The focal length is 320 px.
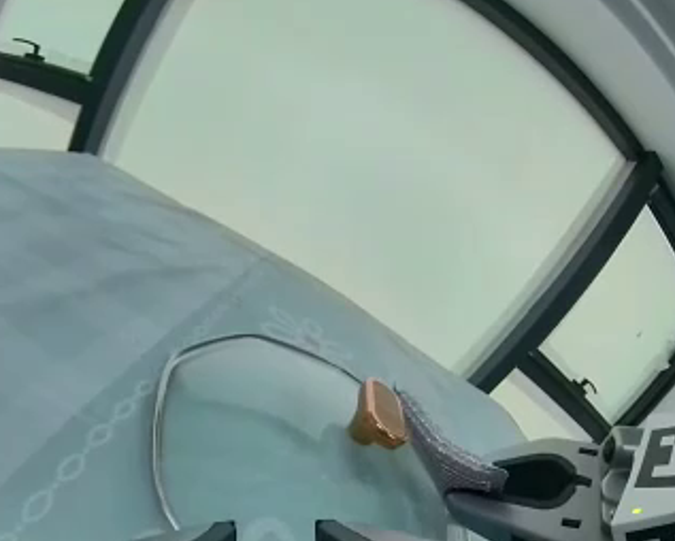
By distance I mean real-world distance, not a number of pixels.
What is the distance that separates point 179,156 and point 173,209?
0.524 metres

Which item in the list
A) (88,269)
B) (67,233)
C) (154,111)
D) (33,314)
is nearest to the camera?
(33,314)

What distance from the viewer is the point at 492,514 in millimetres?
171

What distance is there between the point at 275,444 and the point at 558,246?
1279 mm

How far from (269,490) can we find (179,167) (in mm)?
1134

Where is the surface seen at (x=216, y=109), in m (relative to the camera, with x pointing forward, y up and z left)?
(1.026, 0.550, 0.374)

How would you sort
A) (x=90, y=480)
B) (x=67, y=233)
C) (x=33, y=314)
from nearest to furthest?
1. (x=90, y=480)
2. (x=33, y=314)
3. (x=67, y=233)

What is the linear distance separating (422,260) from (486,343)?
0.416 metres

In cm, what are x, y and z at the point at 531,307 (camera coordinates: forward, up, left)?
(115.0, -10.5, -71.6)

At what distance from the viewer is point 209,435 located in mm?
186

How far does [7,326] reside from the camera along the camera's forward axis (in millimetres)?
153

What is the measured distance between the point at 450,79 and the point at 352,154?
402mm

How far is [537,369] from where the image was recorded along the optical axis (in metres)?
1.180

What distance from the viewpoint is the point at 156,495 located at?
12.4 cm

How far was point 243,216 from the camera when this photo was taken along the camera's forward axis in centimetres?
109.9

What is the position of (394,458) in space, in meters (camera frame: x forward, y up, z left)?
(0.300, -0.190, -0.066)

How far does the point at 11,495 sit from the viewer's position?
0.075 m

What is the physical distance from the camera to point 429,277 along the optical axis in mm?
1156

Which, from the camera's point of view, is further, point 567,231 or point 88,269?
point 567,231

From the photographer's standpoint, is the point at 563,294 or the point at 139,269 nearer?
the point at 139,269

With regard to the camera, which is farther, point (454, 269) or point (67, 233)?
point (454, 269)

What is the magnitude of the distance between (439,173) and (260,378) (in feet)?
3.245

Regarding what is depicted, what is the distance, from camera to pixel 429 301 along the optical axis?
3.845ft
